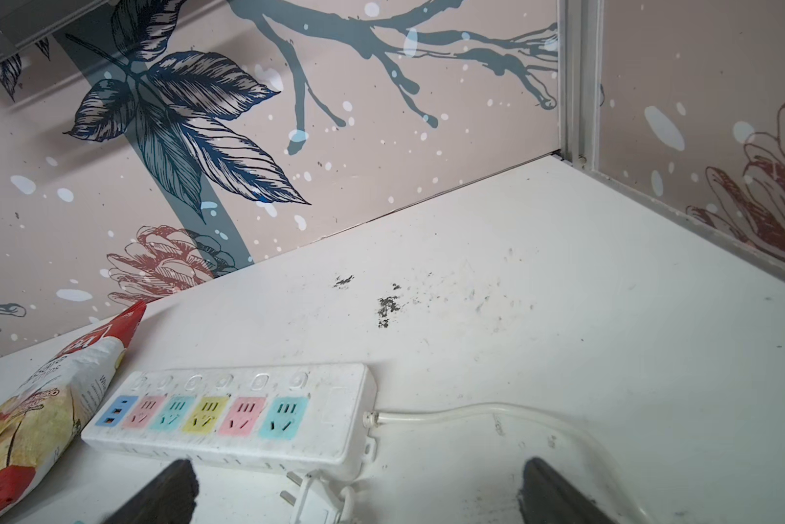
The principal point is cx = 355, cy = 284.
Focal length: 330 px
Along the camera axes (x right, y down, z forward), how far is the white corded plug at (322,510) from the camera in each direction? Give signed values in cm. (-2.2, 13.0, 20.3)
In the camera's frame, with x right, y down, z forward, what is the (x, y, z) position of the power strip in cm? (-7.9, 10.0, 26.5)
